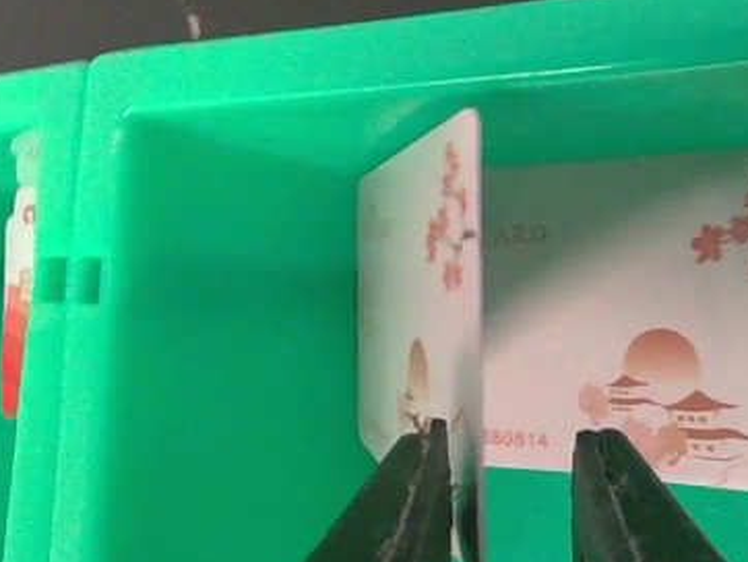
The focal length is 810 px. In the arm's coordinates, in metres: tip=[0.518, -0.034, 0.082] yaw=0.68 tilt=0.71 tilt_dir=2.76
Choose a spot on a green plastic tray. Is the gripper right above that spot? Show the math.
Green plastic tray: pixel (213, 457)
Going straight down, the gripper lands at: (511, 472)
Error right in the picture ≈ -0.057 m
Error up in the picture ≈ -0.004 m
Picture right, in the arm's axes = (cos(yaw), sin(yaw)) = (cos(0.68), sin(0.68)) = (0.778, 0.629)
Picture up, in the arm's axes = (-sin(yaw), cos(yaw)) = (-0.629, 0.778)
Move = error right × picture right + error up × picture up = -0.057 × (0.778, 0.629) + (-0.004) × (-0.629, 0.778) = (-0.042, -0.039) m
Target = tip + move = (0.518, -0.034) + (-0.042, -0.039) = (0.476, -0.073) m
Distance to move = √((-0.042)² + (-0.039)²) = 0.057 m
Lined up (within 0.02 m)? 0.057 ≥ 0.02, so no
